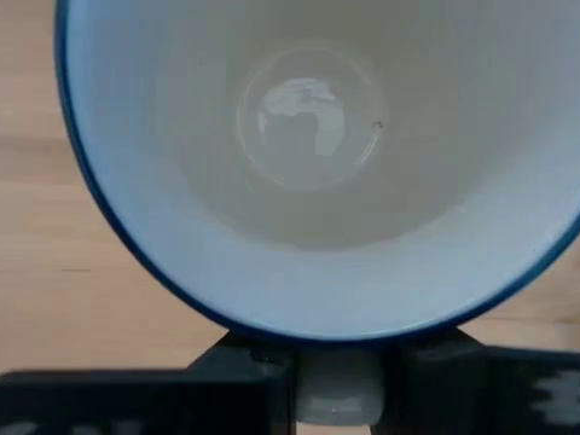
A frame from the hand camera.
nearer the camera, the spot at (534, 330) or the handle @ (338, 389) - The handle @ (338, 389).
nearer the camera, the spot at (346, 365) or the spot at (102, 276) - The spot at (346, 365).
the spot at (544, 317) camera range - 33.7 cm.
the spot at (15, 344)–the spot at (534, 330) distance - 46.9 cm.
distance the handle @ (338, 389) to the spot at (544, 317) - 33.9 cm.
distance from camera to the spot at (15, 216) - 33.9 cm.
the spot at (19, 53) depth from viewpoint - 31.7 cm.
